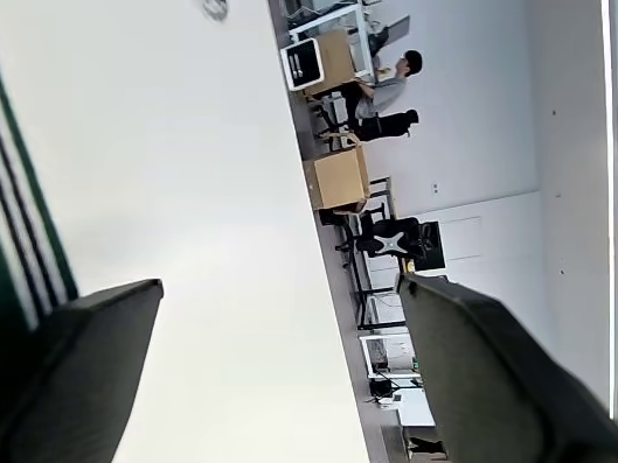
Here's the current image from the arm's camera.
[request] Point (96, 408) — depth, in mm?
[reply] about 67 millimeters
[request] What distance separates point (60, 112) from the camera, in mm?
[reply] about 106 millimeters
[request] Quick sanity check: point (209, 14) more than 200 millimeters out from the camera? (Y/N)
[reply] Y
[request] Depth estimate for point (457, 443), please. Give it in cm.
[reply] about 7.2 centimeters
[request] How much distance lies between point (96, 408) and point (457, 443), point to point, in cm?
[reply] about 7.3 centimeters
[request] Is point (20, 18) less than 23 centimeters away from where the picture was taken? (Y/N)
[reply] Y
